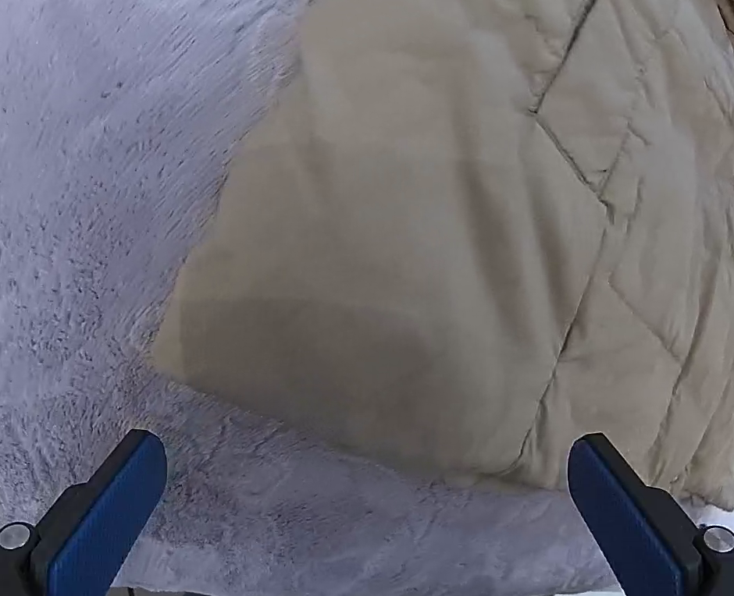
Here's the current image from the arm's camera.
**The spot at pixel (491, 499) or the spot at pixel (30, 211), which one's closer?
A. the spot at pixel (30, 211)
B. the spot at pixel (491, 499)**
A

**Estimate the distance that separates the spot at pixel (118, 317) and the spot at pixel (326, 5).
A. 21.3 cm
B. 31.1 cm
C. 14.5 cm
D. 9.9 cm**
D

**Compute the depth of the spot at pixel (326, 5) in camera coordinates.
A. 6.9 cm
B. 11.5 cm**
B

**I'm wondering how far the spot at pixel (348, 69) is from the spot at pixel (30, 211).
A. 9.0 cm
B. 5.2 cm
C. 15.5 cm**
A

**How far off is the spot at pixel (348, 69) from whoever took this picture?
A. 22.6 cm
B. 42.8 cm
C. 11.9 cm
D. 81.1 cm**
C

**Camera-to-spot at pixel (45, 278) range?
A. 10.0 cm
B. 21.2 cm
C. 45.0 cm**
A

